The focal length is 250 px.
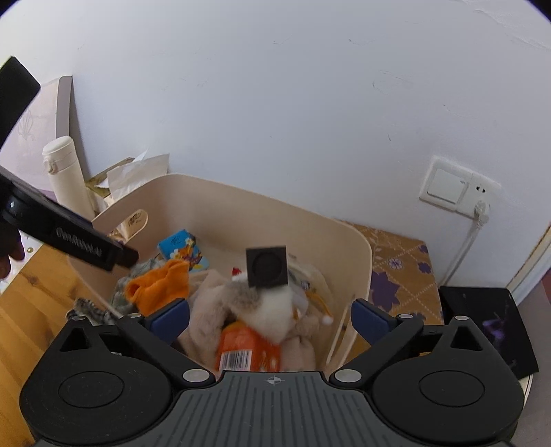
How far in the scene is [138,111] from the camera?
412 millimetres

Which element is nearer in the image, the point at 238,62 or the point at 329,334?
the point at 329,334

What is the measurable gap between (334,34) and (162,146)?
37.2 centimetres

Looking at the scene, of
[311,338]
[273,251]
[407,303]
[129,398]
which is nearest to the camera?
[129,398]

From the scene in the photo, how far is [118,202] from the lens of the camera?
0.901 ft

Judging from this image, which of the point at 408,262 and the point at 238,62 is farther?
the point at 408,262

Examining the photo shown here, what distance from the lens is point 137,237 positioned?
32.1 cm

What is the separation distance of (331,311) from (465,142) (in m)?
0.35

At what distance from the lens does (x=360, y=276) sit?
0.25m

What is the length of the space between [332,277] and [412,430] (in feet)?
0.91

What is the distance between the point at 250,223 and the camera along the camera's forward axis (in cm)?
32.6

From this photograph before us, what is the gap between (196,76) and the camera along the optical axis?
353 millimetres

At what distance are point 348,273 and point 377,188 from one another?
21.3cm

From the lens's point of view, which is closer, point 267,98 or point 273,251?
point 273,251

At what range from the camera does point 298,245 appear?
313 millimetres

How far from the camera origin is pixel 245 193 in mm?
305

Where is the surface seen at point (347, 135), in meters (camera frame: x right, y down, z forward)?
(0.120, -0.170, 0.372)

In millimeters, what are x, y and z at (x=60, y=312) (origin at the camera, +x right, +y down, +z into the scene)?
(-306, 99, 270)

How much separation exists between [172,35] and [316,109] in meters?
0.28

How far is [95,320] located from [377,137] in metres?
0.44

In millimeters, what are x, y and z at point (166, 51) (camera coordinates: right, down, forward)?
(-182, -331, 326)

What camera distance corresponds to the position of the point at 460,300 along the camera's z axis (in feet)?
1.34

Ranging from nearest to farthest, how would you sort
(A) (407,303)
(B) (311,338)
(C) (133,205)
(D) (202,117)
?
(B) (311,338) < (C) (133,205) < (A) (407,303) < (D) (202,117)
